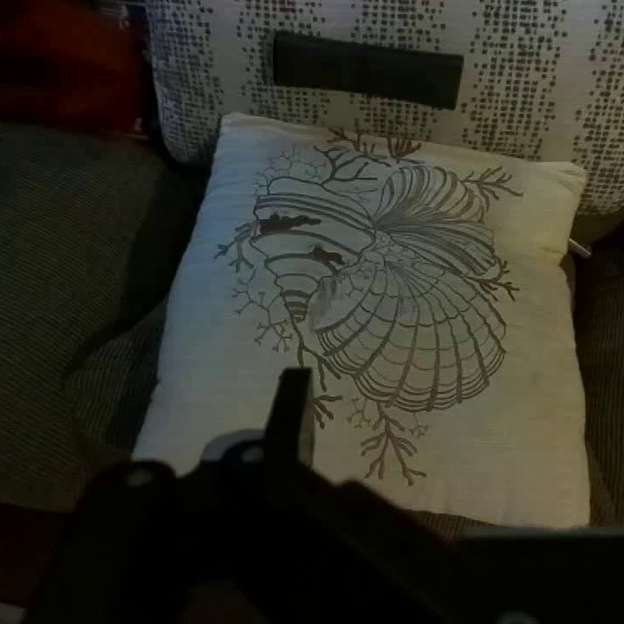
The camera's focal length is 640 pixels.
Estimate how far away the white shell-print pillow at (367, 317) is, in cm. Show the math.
Real size ≈ 39.1 cm
Endpoints: (173, 288), (574, 349)
Size in the image = √((574 − 173)² + (349 − 288)²) = 406 px
Distance = focal length × real size / size in the image = 640 × 39.1 / 406 = 61.6 cm
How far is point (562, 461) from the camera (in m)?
0.55
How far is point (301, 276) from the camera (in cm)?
59.7
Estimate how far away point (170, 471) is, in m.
0.11
